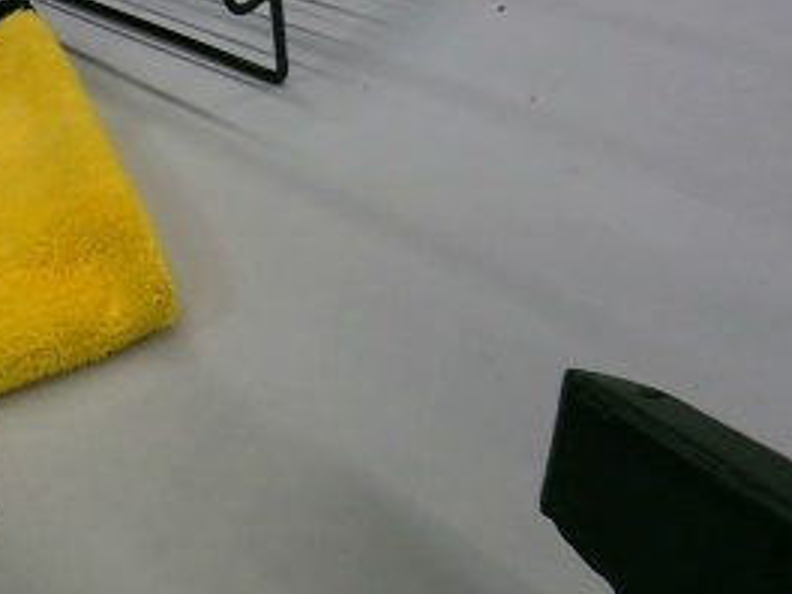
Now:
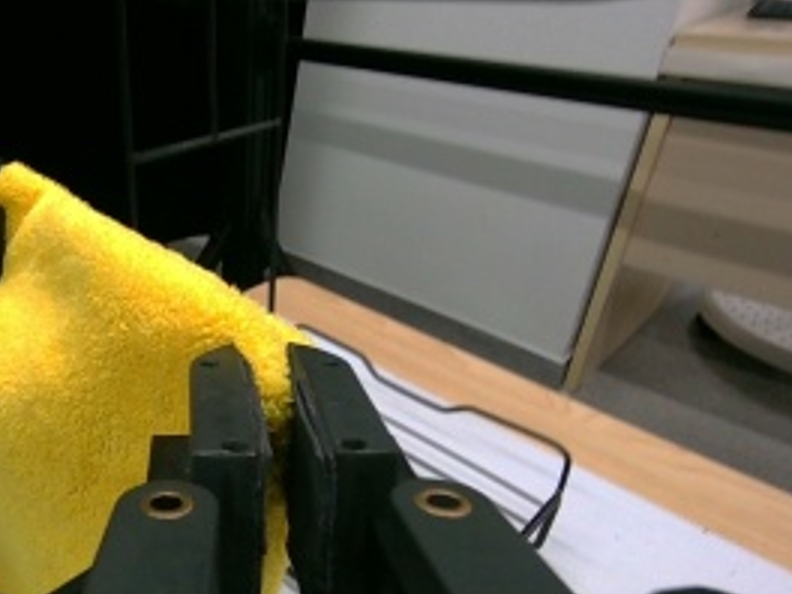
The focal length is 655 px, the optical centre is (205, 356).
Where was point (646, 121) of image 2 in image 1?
out of view
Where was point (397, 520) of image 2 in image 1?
on the gripper
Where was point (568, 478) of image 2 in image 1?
out of view
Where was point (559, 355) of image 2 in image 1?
out of view
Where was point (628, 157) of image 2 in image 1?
out of view
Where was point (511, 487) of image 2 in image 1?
out of view
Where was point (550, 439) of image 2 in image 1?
out of view
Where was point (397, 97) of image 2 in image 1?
out of view
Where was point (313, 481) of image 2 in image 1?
on the gripper
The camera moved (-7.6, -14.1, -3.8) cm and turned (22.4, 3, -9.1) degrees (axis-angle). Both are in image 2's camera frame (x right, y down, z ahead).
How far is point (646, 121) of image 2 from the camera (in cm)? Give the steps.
Match in image 1: out of view, so can't triangulate
Estimated depth ≈ 114.9 cm
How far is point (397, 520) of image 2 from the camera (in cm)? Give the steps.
Match in image 1: it moves with the camera, so can't triangulate
Estimated depth ≈ 6.8 cm
